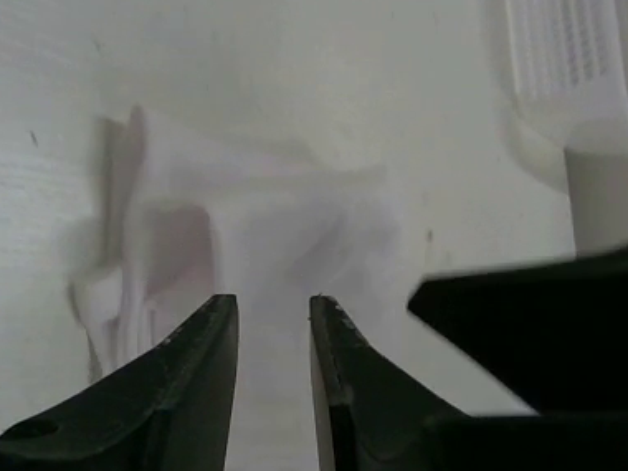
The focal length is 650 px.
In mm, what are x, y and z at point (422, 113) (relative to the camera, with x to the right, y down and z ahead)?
(80, -90, 480)

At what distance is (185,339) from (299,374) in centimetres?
21.8

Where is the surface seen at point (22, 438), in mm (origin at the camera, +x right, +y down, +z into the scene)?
(-32, 22, 69)

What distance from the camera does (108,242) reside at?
24.3cm

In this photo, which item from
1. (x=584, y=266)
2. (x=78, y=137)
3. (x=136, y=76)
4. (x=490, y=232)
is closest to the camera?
(x=584, y=266)

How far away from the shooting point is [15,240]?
213 mm

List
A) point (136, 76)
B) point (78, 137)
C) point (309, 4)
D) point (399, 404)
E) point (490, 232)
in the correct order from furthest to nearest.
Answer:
point (490, 232)
point (309, 4)
point (136, 76)
point (78, 137)
point (399, 404)

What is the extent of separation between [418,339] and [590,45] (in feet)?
1.144

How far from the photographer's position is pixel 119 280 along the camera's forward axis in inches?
9.56

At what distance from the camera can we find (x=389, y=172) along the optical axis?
1.400 feet

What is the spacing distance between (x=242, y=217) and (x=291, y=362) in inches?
3.55

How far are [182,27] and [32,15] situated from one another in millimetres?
76

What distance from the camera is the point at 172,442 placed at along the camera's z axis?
82 millimetres

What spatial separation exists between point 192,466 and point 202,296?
16.9cm

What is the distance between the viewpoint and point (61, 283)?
22.5 centimetres

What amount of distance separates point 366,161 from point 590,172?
0.516 metres

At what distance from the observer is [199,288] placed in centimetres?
26.1

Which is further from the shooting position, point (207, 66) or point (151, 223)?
point (207, 66)

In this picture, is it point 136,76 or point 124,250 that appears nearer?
point 124,250

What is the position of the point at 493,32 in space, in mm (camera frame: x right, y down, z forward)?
(174, -198, 633)

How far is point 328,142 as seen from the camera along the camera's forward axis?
37.4 cm

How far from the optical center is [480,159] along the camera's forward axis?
560 mm
